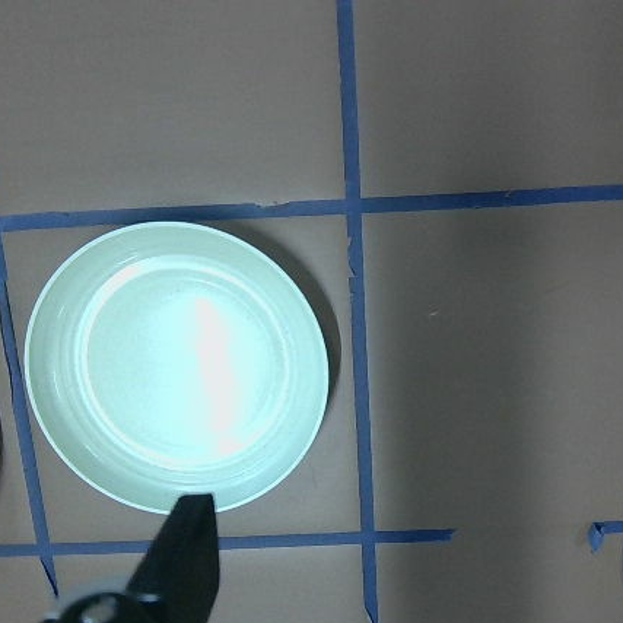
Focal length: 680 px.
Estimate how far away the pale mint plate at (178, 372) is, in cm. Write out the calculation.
Real size ≈ 19.8 cm
Opposite edges: (25, 366), (327, 366)
Size in pixels = 327 - 25 = 302 px
Depth = focal length · real size / size in pixels = 680 · 19.8 / 302 = 44.6 cm
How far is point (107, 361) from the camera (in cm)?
45.9
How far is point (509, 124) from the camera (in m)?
0.43
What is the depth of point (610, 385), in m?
0.47
